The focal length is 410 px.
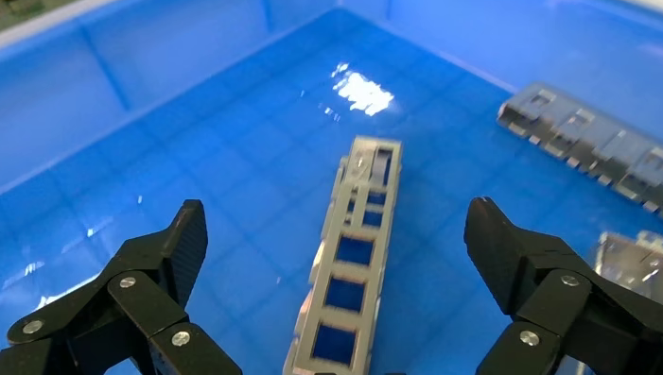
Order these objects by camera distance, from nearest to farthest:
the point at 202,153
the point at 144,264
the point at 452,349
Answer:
1. the point at 144,264
2. the point at 452,349
3. the point at 202,153

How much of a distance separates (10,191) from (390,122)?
9.69 inches

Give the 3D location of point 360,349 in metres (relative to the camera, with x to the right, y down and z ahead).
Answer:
(0.011, 0.062, 0.157)

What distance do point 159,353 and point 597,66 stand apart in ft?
0.869

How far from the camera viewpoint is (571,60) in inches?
9.79

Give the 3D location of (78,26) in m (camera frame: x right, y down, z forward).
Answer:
(-0.144, -0.091, 0.225)

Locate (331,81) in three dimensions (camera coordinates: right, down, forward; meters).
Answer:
(0.000, -0.077, 0.300)

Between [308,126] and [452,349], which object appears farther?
[308,126]

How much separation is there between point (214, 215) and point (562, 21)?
0.228 m

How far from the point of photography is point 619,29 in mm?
223

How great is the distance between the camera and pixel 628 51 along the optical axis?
225 millimetres

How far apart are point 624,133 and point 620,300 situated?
0.176m

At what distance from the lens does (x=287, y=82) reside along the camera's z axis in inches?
11.87

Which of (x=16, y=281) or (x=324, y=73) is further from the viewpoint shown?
(x=324, y=73)

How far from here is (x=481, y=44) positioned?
0.286 m

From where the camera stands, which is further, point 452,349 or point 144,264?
point 452,349

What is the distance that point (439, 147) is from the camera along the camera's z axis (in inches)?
10.21

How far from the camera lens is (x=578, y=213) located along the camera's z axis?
227 millimetres

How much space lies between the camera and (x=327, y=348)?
6.33 inches

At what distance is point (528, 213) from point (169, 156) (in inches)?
8.53

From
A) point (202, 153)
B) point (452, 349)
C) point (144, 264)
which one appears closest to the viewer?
point (144, 264)

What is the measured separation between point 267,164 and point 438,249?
0.113 metres

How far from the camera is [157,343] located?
0.082 m
